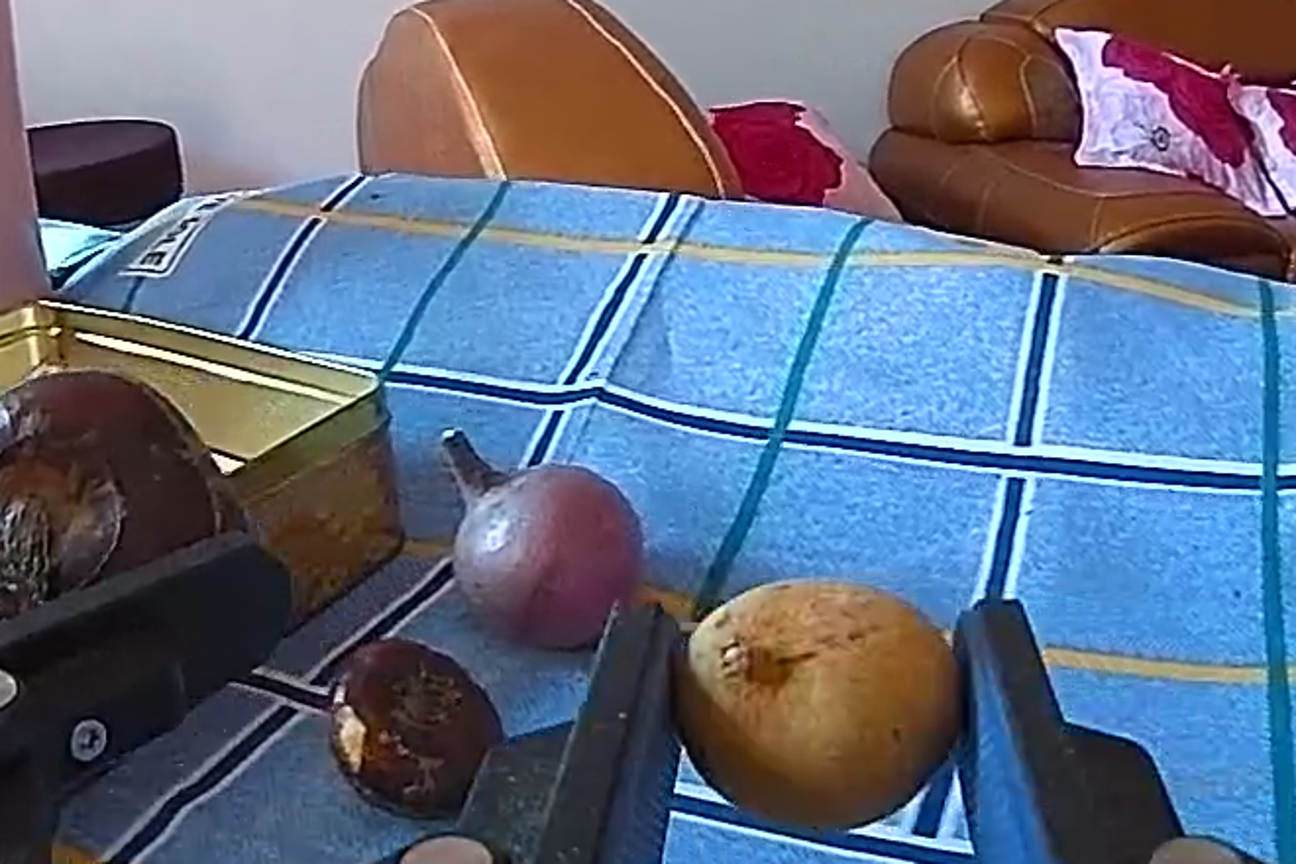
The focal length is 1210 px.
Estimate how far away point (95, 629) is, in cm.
11.4
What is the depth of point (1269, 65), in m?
2.824
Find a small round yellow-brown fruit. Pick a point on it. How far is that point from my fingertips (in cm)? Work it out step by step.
Where the fingertips would meet: at (815, 657), depth ≈ 12.9 cm
Small round yellow-brown fruit: at (817, 696), depth ≈ 10.4 cm
Forward = object depth − fingertip depth = 10.4 − 12.9 = -2.5 cm
Right of the fingertips ≈ 0.0 cm
Down from the fingertips ≈ -0.3 cm
Total distance = √(forward² + right² + down²) = √((-2.5)² + 0.0² + (-0.3)²) = 2.5 cm
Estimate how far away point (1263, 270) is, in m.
2.189
